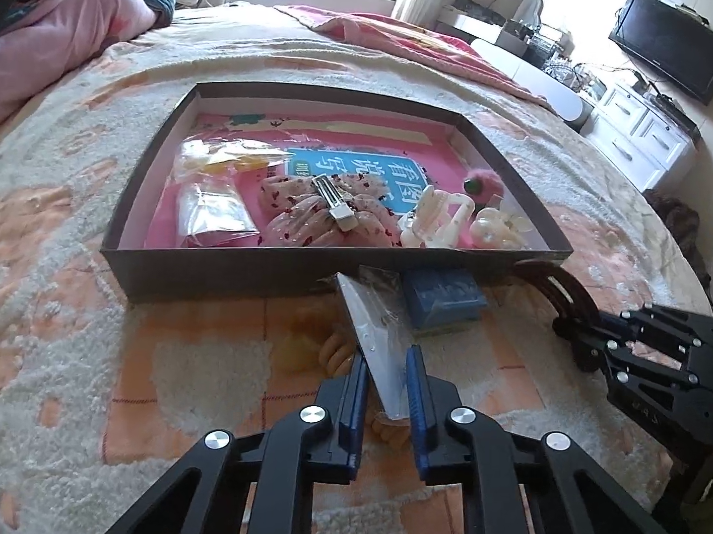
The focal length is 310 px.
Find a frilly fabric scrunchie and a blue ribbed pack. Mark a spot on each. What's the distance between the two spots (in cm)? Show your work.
Frilly fabric scrunchie: at (306, 212), depth ≈ 16.2 cm
Blue ribbed pack: at (445, 301), depth ≈ 15.7 cm
Gap across the image ≈ 8.8 cm
Depth gap = 16.2 - 15.7 = 0.5 cm
Distance = sqrt(gap across the image^2 + depth gap^2) = sqrt(8.8^2 + 0.5^2) = 8.8 cm
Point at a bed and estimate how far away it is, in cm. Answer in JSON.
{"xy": [195, 379], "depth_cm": 11.4}
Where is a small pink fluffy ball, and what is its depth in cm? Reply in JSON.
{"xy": [481, 182], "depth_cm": 24.3}
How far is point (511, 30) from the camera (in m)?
1.686
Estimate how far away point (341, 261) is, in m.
0.144
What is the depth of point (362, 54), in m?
0.480
